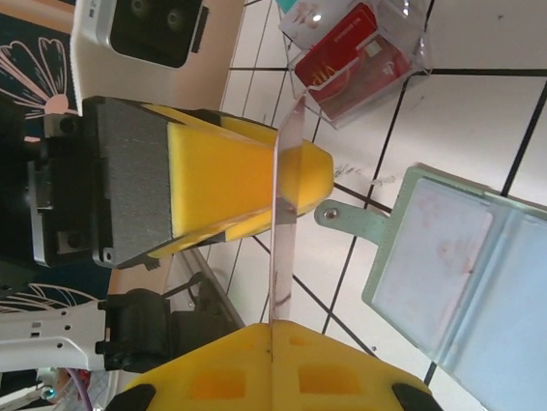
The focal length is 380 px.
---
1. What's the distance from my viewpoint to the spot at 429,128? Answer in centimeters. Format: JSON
{"value_cm": 25.6}
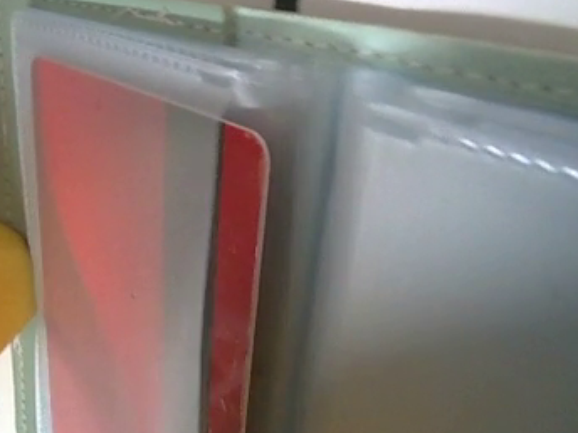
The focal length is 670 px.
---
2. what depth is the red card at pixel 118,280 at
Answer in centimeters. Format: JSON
{"value_cm": 10.4}
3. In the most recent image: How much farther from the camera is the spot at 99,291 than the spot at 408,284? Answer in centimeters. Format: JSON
{"value_cm": 3.6}
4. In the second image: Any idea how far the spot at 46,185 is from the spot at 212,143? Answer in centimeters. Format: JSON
{"value_cm": 4.4}
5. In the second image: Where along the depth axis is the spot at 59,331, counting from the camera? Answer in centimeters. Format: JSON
{"value_cm": 12.1}
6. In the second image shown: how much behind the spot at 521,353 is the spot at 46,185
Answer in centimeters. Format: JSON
{"value_cm": 4.8}
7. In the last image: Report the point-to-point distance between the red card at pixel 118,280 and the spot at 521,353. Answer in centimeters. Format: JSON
{"value_cm": 6.3}
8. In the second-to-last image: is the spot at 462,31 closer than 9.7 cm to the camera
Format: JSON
{"value": false}
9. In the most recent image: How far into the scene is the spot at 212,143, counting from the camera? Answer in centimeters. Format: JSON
{"value_cm": 8.4}
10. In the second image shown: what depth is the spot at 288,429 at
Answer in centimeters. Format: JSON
{"value_cm": 8.7}
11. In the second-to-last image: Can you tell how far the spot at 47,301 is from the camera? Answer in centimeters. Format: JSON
{"value_cm": 65.9}
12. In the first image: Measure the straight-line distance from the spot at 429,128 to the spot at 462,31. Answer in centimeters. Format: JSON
{"value_cm": 6.3}
